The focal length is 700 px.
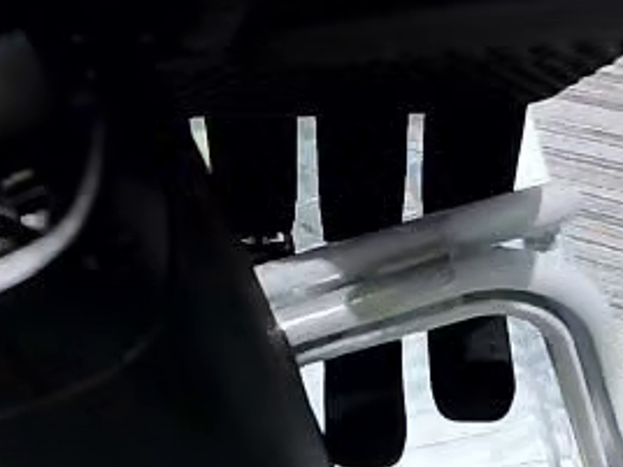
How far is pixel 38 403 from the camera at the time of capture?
0.06 metres

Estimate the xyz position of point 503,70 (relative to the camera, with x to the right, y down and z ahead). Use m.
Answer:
(0.020, -0.017, 0.077)

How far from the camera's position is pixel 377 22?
0.192ft

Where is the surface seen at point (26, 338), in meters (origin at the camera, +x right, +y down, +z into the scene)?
(-0.021, 0.008, 0.052)

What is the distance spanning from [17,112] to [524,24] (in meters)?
0.04

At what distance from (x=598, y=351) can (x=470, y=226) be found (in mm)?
30

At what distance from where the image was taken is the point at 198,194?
0.204 ft

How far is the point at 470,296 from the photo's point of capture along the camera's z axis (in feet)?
0.31

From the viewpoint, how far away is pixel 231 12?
0.185ft

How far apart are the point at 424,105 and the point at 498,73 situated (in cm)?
2.3

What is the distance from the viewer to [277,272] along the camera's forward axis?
95 millimetres

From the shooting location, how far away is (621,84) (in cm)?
95.4

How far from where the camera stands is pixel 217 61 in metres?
0.06

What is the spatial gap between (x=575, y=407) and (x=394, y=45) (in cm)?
7.6

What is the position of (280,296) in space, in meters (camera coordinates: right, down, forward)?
(-0.004, 0.008, 0.093)

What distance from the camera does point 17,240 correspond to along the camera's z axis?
52 mm
